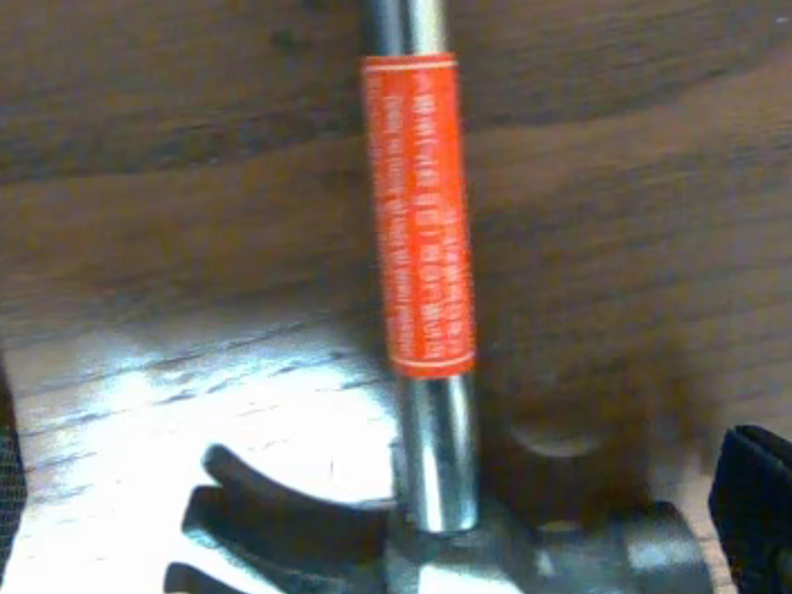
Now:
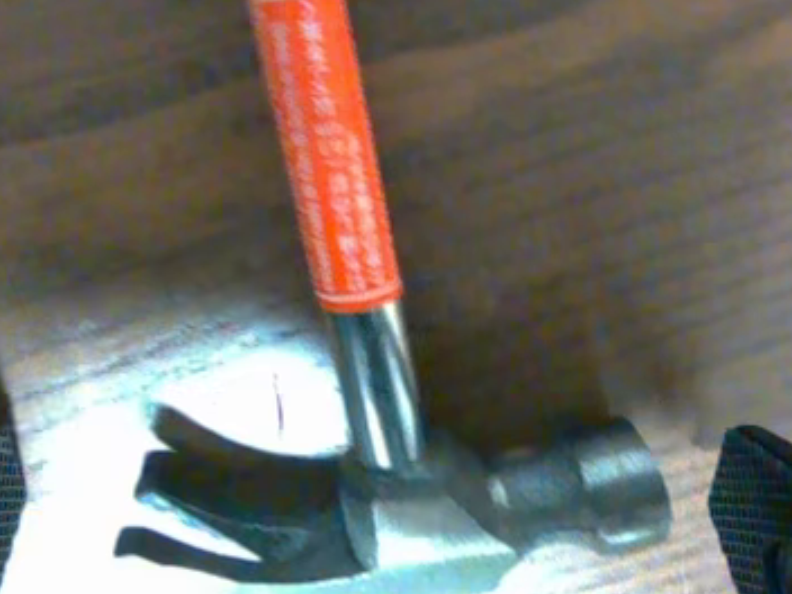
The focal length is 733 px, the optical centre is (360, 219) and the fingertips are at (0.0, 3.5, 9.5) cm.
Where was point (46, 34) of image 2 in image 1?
[152, 73]
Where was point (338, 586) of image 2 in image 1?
out of view
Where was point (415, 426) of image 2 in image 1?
[471, 495]
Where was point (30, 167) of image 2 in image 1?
[119, 198]
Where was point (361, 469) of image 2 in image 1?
[411, 530]
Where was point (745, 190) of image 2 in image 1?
out of view
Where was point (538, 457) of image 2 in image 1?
[585, 535]
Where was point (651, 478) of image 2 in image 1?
[698, 569]
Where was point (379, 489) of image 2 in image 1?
[429, 553]
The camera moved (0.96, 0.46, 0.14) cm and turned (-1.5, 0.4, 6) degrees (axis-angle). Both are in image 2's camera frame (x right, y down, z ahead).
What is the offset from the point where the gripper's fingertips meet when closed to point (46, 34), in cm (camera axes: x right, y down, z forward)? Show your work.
In image 1: (152, 73)
Lens distortion: small
With the camera's turn undone = (152, 73) rotated by (1.5, -0.4, -6) degrees = (130, 76)
Parallax in x = 130 − 46 = 84 px
Pixels from centre = 130 − 360 = -230 px
Depth = (focal length × move right − pixels from centre × move ahead) / parallax = (733 × 0.96 − (-230) × 0.14) / 84 = (703.68 − (-32.2)) / 84 = 735.88 / 84 = 8.8 cm
Right of the camera = (x − centre x) × depth / focal length = (46 − 360) × 8.8 / 733 = -3.8 cm
Down from the camera = (y − centre y) × depth / focal length = (34 − 219) × 8.8 / 733 = -2.2 cm
From the fingertips = (right, down, depth) − fingertips = (-3.8, -2.2, 8.8) − (0.0, 3.5, 9.5) = (-3.8, -5.7, -0.7) cm
Is that point where the fingertips would close? no
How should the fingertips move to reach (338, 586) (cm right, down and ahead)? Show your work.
In image 1: out of view, so can't triangulate
Estimated depth ≈ 9.4 cm
Right of the camera = (x − centre x) × depth / focal length = (338 − 360) × 9.4 / 733 = -0.3 cm
Down from the camera = (y − centre y) × depth / focal length = (586 − 219) × 9.4 / 733 = 4.7 cm
From the fingertips = (right, down, depth) − fingertips = (-0.3, 4.7, 9.4) − (0.0, 3.5, 9.5) = (-0.3, 1.2, -0.1) cm
Is that point where the fingertips would close? maybe
